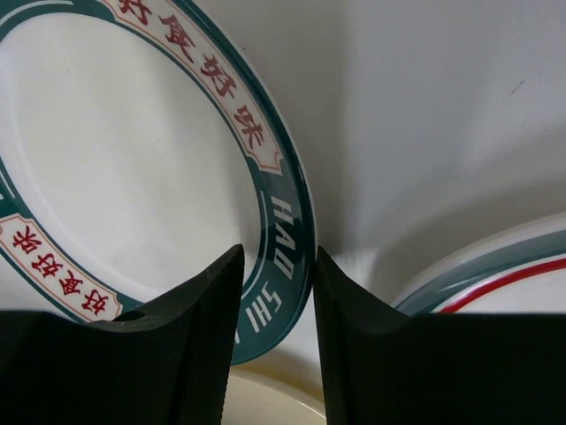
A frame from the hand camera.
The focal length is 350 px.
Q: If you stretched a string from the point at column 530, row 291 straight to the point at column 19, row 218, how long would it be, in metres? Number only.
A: 0.248
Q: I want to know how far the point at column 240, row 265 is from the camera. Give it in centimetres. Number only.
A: 13.9
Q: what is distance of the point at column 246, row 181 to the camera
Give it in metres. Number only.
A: 0.138
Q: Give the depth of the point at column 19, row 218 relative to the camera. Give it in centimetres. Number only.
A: 19.4
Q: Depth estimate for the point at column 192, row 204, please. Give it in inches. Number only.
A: 6.1
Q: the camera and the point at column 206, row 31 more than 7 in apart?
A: No.
